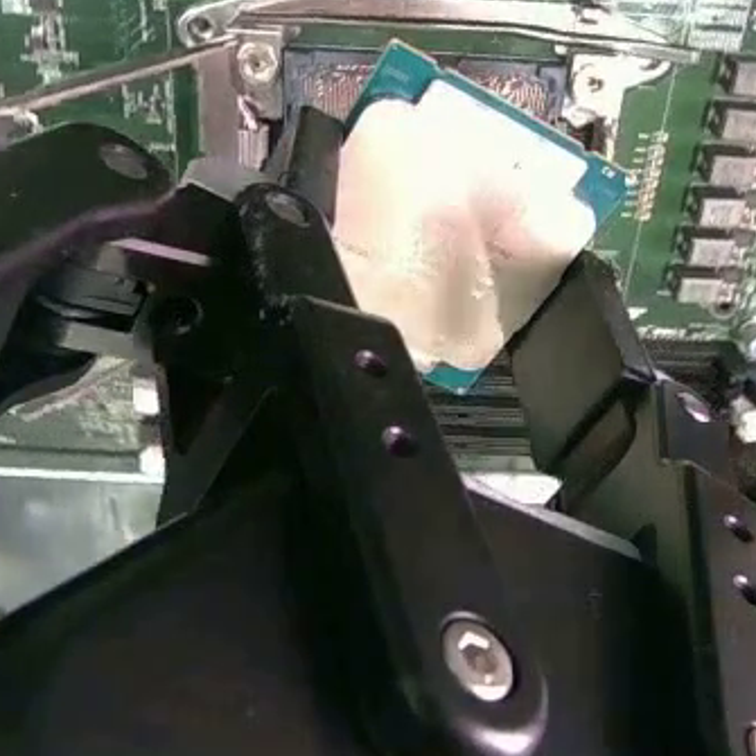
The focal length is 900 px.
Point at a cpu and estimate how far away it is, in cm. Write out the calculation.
Location: (475, 226)
Edge pixels: (339, 158), (549, 290)
Size in pixels = √((549 - 339)² + (290 - 158)²) = 248 px
Actual size ≈ 4.2 cm
Depth = focal length × actual size / size in pixels = 900 × 4.2 / 248 = 15.2 cm
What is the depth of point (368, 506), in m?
0.070
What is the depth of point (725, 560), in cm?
8.8
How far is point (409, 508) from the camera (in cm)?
7.2
